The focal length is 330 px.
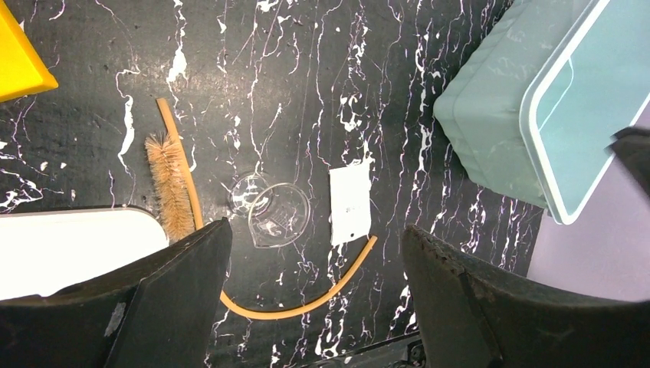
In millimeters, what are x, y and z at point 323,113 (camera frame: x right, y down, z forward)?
(4, -81, 364)

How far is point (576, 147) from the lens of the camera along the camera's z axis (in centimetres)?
47.1

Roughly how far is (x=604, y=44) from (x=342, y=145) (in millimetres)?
428

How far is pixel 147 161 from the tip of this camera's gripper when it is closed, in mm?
202

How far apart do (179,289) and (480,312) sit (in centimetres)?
8.0

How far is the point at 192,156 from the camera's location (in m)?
0.303

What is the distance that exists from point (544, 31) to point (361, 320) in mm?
426

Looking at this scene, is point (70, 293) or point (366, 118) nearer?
point (70, 293)

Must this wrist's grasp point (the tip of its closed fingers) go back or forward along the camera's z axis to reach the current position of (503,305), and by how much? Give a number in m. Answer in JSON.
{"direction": "back", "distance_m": 0.082}

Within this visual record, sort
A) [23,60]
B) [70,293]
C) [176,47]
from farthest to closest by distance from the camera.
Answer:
[176,47]
[23,60]
[70,293]

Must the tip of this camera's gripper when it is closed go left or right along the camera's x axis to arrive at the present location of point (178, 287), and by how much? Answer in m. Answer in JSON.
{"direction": "left", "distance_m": 0.038}

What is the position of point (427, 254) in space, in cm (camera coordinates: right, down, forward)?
(3.7, 2.3, 11.4)

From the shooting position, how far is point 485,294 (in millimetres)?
74

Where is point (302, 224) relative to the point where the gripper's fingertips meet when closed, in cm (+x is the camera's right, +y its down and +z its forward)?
(-1.7, 2.5, 23.3)

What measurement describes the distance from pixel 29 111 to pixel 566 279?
88.3 cm

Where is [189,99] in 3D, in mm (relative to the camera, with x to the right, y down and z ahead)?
(-114, -78, 291)

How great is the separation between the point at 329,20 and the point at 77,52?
8.92 inches

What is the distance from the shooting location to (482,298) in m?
0.076

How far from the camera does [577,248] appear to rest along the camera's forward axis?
661 mm

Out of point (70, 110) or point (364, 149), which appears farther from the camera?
point (364, 149)

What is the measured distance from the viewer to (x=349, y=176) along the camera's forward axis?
0.400m

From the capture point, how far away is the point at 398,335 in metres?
0.526

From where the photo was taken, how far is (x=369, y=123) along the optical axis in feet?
1.313

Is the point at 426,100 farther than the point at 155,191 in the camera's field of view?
Yes

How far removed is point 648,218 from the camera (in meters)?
0.577

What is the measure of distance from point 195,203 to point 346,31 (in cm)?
23.8

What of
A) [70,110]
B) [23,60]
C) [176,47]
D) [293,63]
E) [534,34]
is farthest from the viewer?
[534,34]
